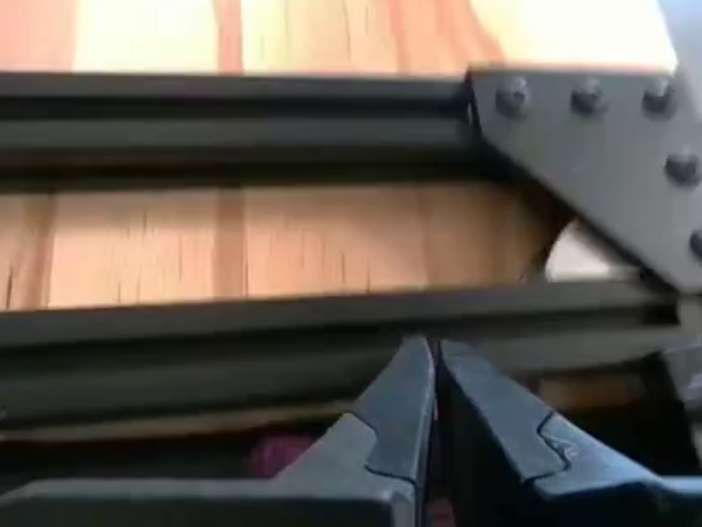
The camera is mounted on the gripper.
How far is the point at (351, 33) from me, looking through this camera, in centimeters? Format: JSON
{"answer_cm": 16.5}

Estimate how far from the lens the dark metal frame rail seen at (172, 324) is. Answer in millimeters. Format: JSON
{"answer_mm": 108}

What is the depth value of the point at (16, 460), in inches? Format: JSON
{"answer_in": 4.4}

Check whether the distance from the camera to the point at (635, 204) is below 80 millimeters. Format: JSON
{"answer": false}

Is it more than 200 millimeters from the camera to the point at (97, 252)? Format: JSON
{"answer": false}

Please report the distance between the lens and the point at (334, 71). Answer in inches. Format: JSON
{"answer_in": 6.3}

